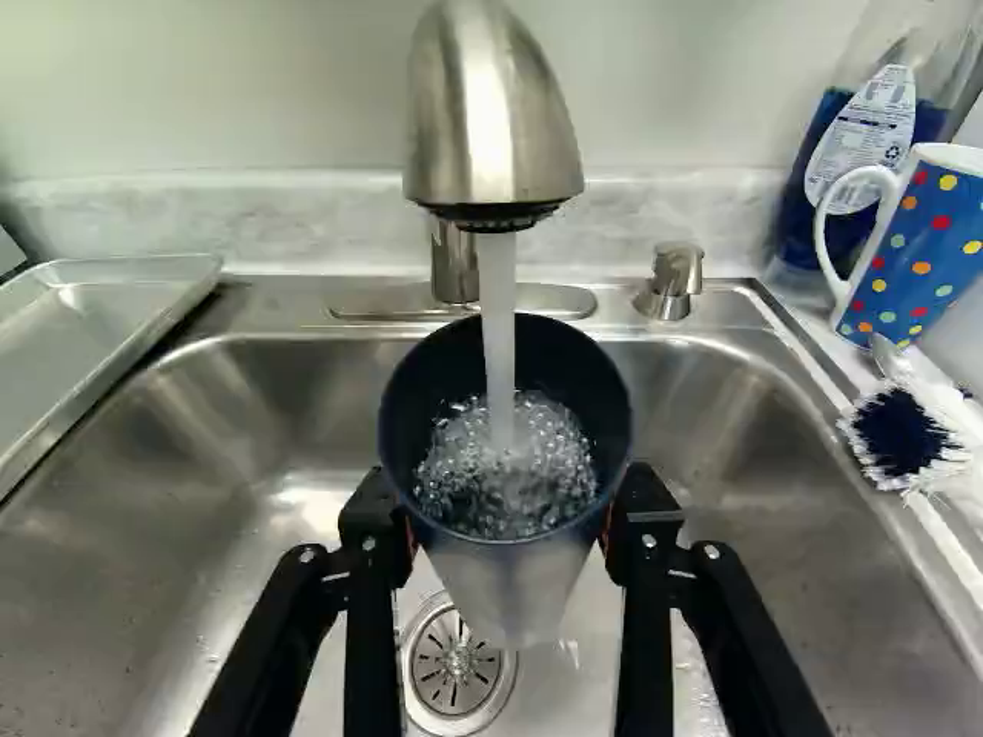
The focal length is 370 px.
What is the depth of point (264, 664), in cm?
8.8
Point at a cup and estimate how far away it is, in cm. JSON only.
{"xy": [919, 260], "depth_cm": 25.3}
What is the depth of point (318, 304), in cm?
36.8
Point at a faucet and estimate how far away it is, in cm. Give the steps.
Position in the image: (678, 261)
Opposite edges: (657, 318), (688, 245)
Size in the image = √((688 − 657)² + (318 − 245)²) = 79 px
True size ≈ 6.7 cm
Depth = focal length × true size ÷ size in the image = 370 × 6.7 ÷ 79 = 31.4 cm
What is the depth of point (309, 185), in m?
0.37
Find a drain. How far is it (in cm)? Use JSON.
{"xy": [458, 679], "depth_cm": 33.2}
